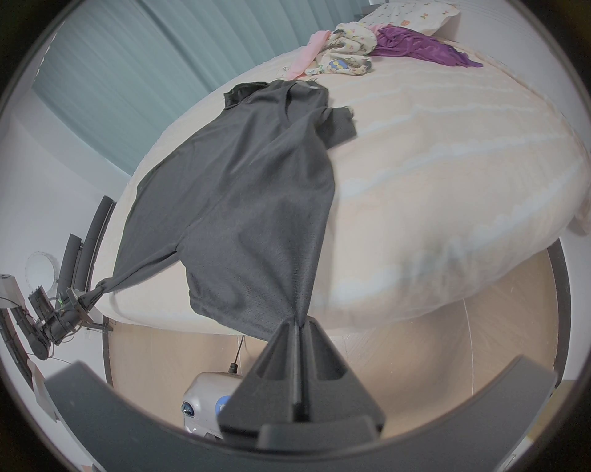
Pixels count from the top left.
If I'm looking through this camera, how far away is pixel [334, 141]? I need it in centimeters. 15.0 cm
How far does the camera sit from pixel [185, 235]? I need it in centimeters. 16.9 cm
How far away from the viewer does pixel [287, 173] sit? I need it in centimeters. 13.6 cm
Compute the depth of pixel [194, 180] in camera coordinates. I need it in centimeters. 23.1 cm
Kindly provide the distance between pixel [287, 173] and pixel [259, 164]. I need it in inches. 1.2 in
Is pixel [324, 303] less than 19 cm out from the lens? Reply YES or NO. YES
